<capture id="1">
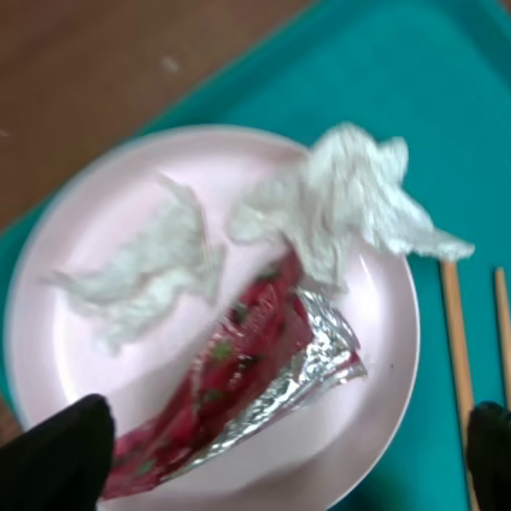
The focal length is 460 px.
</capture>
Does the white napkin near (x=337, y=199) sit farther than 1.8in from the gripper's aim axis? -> no
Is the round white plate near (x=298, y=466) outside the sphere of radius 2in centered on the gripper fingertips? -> yes
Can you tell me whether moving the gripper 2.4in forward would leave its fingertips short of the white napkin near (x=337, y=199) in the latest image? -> yes
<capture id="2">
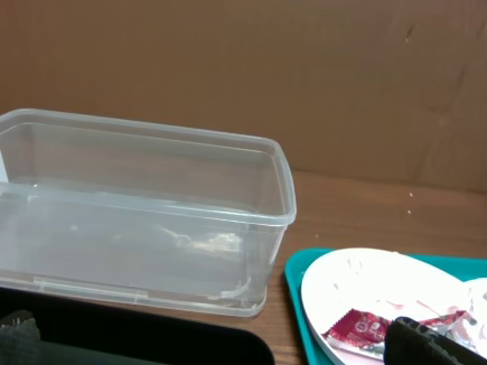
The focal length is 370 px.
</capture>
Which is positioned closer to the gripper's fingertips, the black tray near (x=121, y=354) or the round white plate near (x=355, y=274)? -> the black tray
